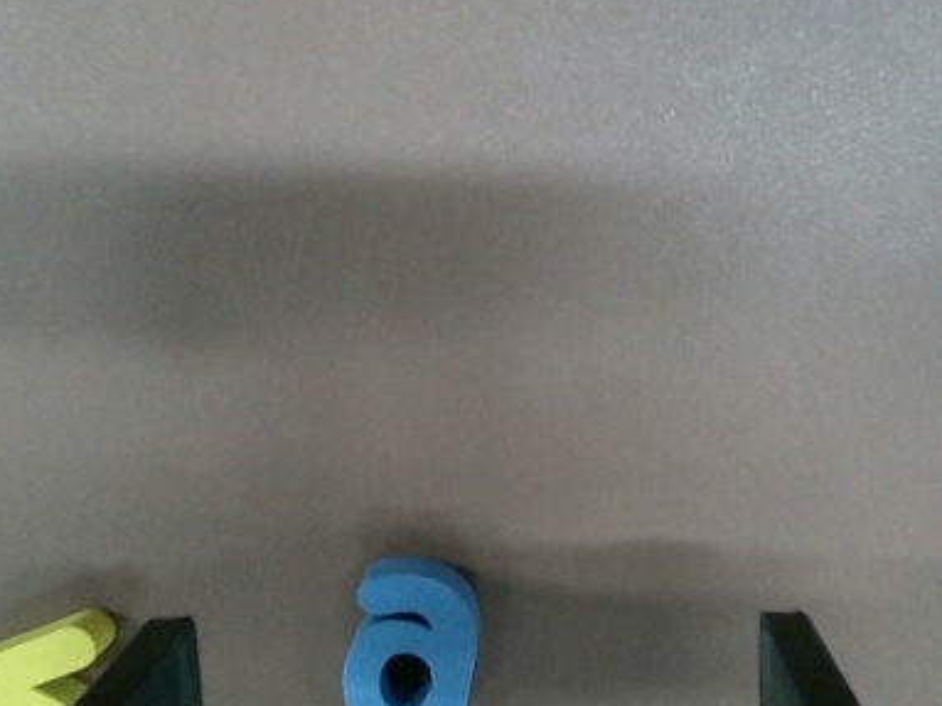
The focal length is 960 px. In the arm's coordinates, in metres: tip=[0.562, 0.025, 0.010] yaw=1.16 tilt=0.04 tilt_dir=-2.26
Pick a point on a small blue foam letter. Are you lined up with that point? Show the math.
Small blue foam letter: pixel (409, 662)
Where the gripper would land: (487, 598)
Offset right in the image ~ -0.016 m
Offset up in the image ~ -0.016 m
Image right, in the arm's axes = (cos(yaw), sin(yaw)) = (cos(1.16), sin(1.16)) = (0.399, 0.917)
Image up, in the arm's axes = (-sin(yaw), cos(yaw)) = (-0.917, 0.399)
Move = offset right * image right + offset up * image up = -0.016 * (0.399, 0.917) + (-0.016) * (-0.917, 0.399) = (0.008, -0.021) m
Goal = tip + move = (0.562, 0.025) + (0.008, -0.021) = (0.570, 0.004) m
Length of the move = sqrt(0.008**2 + (-0.021)**2) = 0.022 m
Lined up (within 0.02 m)? 0.022 >= 0.02, so no
